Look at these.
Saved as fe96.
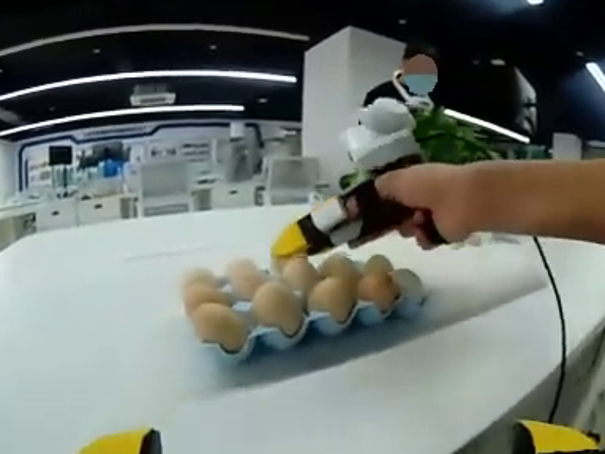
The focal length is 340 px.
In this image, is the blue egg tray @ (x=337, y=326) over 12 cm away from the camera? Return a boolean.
true

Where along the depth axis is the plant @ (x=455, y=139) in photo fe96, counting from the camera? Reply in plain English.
Judging by eye, the plant @ (x=455, y=139) in photo fe96 is 81.7 cm from the camera.

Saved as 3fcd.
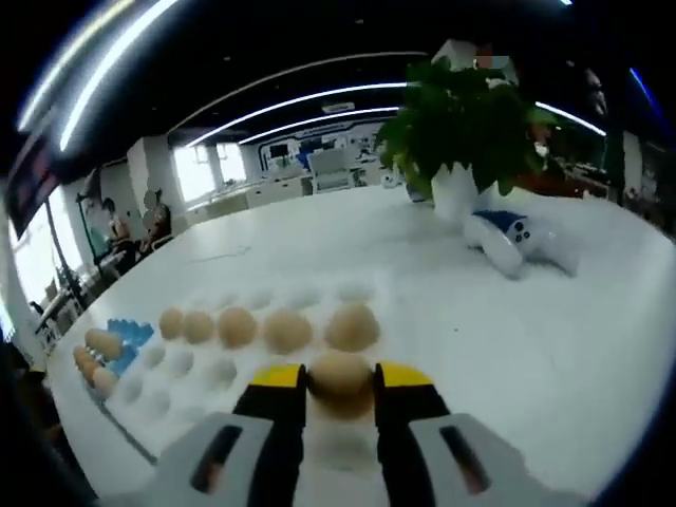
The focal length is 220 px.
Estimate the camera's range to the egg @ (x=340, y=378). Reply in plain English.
From the viewpoint of this photo, the egg @ (x=340, y=378) is 9.5 cm away.

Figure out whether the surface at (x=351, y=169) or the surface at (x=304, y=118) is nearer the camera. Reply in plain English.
Looking at the surface at (x=304, y=118) and the surface at (x=351, y=169), what sits nearer the lens is the surface at (x=351, y=169).

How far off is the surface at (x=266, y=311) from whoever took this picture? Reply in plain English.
In this image, the depth of the surface at (x=266, y=311) is roughly 20.8 cm.

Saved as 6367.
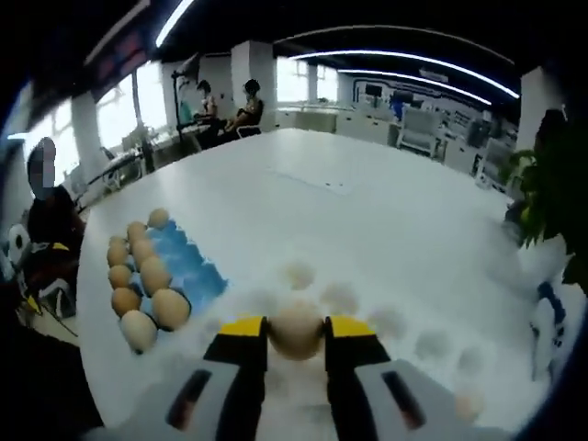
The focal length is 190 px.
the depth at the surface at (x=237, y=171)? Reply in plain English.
Seen from the camera, the surface at (x=237, y=171) lies at a depth of 53.8 cm.

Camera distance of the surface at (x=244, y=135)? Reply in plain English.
The surface at (x=244, y=135) has a depth from the camera of 203.1 cm.

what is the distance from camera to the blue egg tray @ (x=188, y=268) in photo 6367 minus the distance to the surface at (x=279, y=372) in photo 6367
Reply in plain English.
How much farther the blue egg tray @ (x=188, y=268) in photo 6367 is than the surface at (x=279, y=372) in photo 6367 from the camera: 9.1 cm.

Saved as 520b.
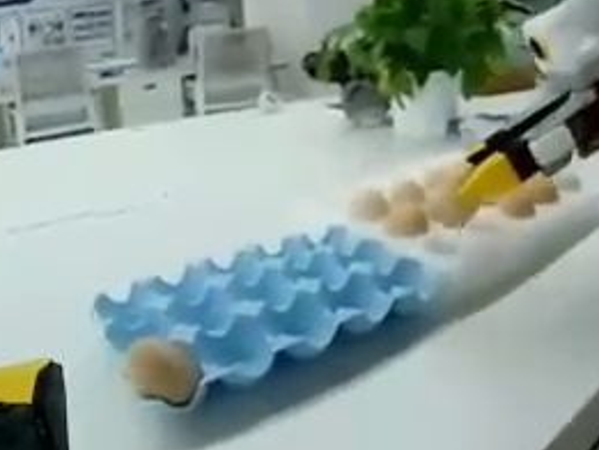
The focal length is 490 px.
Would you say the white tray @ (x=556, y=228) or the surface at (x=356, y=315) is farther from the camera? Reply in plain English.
Comparing how far the white tray @ (x=556, y=228) and the surface at (x=356, y=315) are from the camera, the farther is the white tray @ (x=556, y=228).

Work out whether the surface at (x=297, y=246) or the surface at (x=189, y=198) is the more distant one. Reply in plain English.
Given the surface at (x=297, y=246) and the surface at (x=189, y=198), the farther one from the lens is the surface at (x=189, y=198).

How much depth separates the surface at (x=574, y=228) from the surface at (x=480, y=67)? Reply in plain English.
The distance from the camera to the surface at (x=480, y=67) minus the distance to the surface at (x=574, y=228) comes out to 35.3 cm.

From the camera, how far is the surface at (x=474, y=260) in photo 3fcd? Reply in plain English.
The distance between the lens and the surface at (x=474, y=260) in photo 3fcd is 28.4 cm.

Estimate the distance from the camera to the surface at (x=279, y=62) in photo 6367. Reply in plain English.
Measured from the camera, the surface at (x=279, y=62) in photo 6367 is 405.9 cm away.

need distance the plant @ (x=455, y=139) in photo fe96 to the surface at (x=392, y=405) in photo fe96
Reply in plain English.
The 3D distance between the plant @ (x=455, y=139) in photo fe96 and the surface at (x=392, y=405) in photo fe96 comes to 78.8 cm.

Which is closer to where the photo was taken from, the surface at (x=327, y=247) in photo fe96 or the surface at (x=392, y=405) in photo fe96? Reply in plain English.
Between the surface at (x=327, y=247) in photo fe96 and the surface at (x=392, y=405) in photo fe96, the one more in the foreground is the surface at (x=392, y=405) in photo fe96.

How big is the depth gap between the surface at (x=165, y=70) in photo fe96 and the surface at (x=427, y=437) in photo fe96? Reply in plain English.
The depth of the surface at (x=165, y=70) in photo fe96 exceeds that of the surface at (x=427, y=437) in photo fe96 by 427.9 cm.

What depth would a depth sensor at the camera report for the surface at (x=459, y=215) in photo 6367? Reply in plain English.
The photo places the surface at (x=459, y=215) in photo 6367 at a depth of 33.6 cm.

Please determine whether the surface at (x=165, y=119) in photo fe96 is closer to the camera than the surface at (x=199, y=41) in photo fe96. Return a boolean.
false

